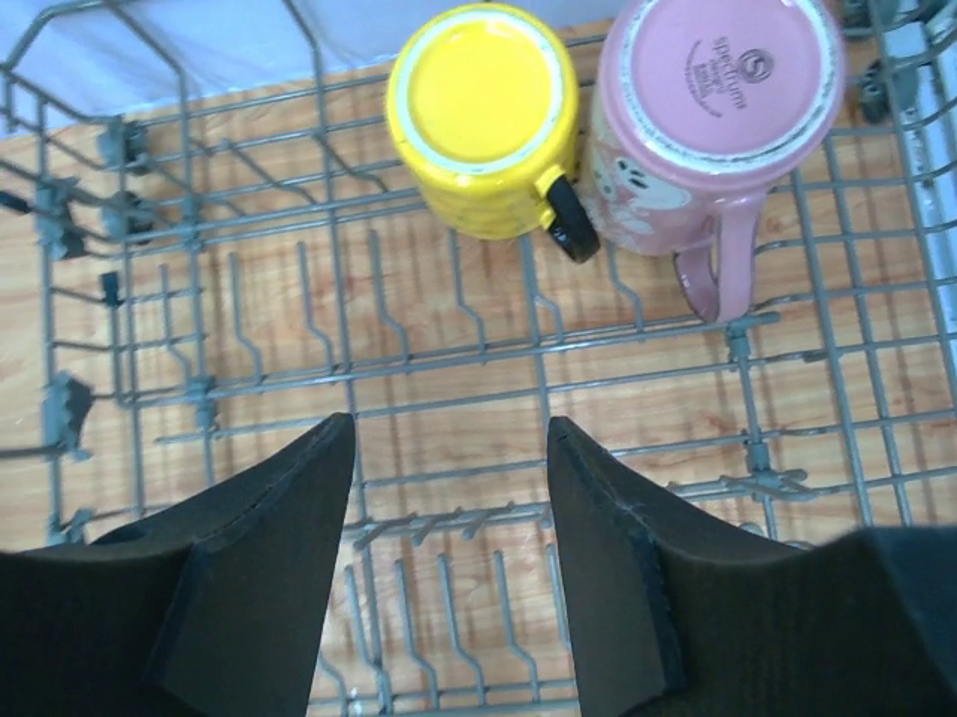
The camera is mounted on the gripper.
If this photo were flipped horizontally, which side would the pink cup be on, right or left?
left
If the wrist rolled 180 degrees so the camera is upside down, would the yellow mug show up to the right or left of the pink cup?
right
